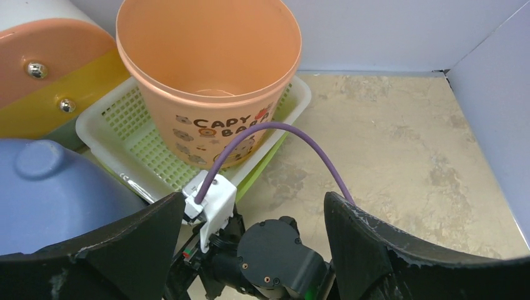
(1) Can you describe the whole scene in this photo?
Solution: A peach-orange tub with printed lettering and small cartoon pictures sits in a pale basket with a green perforated inside, next to a rounded blue object and a larger orange, yellow and white one. Dark gripper fingers reach in from the bottom, with a purple cable arching above a white connector between them. Behind everything is a plain beige surface bordered by pale walls.
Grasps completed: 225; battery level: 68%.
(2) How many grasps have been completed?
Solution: 225 grasps have been completed.
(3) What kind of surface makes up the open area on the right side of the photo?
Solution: It is a plain, flat beige surface with slightly mottled markings.
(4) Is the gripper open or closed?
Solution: The gripper is open, with a gap between its two dark fingers.
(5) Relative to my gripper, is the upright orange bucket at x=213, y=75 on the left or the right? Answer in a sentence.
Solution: It's left for the upright orange bucket at x=213, y=75.
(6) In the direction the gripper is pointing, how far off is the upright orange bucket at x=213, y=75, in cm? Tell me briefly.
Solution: Close to 37.7 cm.
